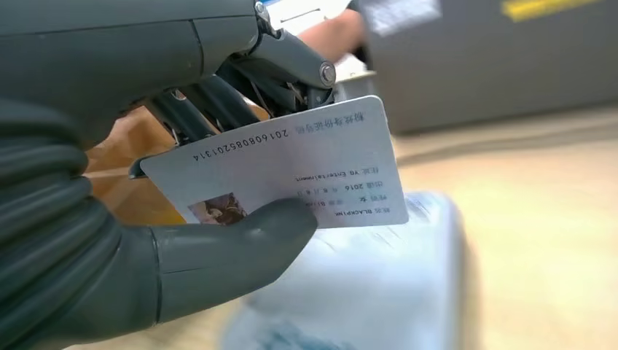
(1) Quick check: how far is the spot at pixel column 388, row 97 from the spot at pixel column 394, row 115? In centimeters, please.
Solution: ~2.4cm
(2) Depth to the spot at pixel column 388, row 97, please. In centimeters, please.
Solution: ~37.9cm
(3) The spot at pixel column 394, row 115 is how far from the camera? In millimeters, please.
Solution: ~388mm
